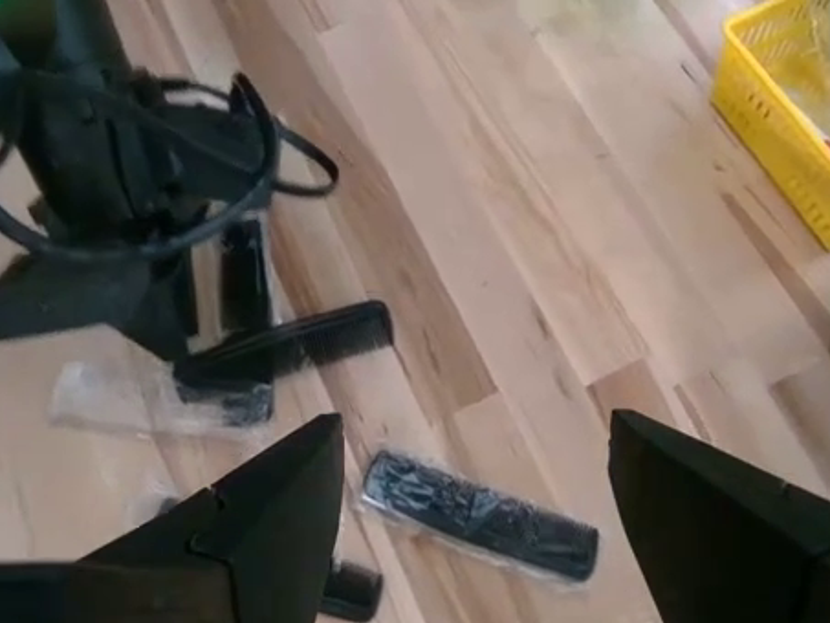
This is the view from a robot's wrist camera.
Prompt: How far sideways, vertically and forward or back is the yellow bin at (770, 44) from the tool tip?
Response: right 19.8 cm / up 9.3 cm / forward 30.2 cm

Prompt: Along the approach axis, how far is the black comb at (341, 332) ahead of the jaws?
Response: 22.7 cm

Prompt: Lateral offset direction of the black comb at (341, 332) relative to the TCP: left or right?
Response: left

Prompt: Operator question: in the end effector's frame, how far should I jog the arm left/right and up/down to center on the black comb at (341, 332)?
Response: left 6.1 cm / down 6.7 cm

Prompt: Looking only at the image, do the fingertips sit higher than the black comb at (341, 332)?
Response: no

